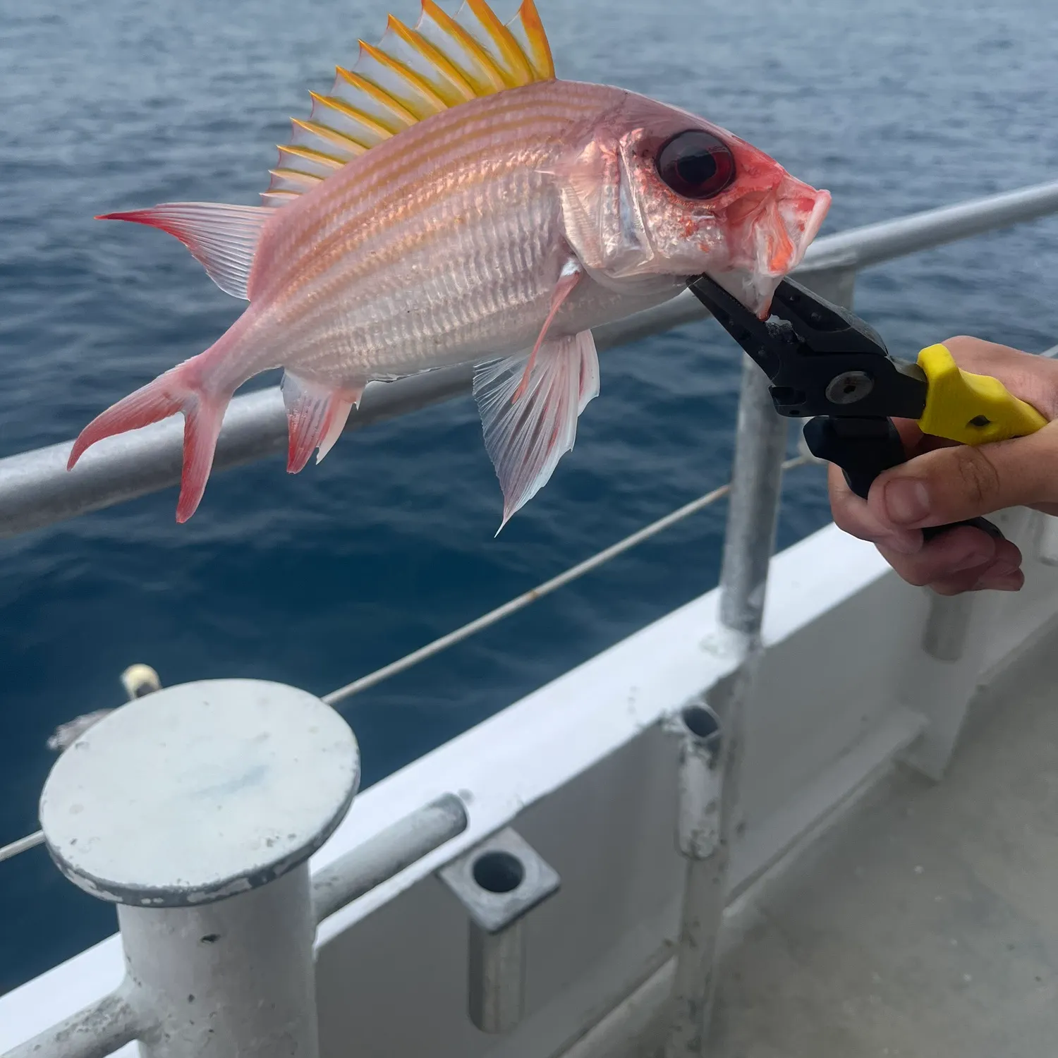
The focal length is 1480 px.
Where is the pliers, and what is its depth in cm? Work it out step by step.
Position in the image: (862, 386)
Edges: (688, 285), (1034, 431)
Size in the image = sqrt((1034 - 688)^2 + (431 - 285)^2) = 376 px
Real size: about 12.0 cm
Distance = focal length * real size / size in the image = 1480 * 12.0 / 376 = 47.2 cm
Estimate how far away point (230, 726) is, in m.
0.573
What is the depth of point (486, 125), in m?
0.356
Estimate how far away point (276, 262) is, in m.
0.374
